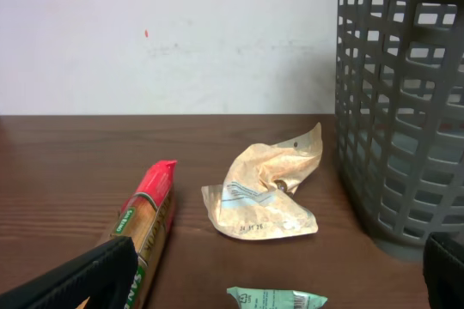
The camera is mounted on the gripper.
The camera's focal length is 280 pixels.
The beige packet at (x=254, y=211) is positioned to the gripper's left.
Looking through the camera, the beige packet at (x=254, y=211) is about 30.1 centimeters away.
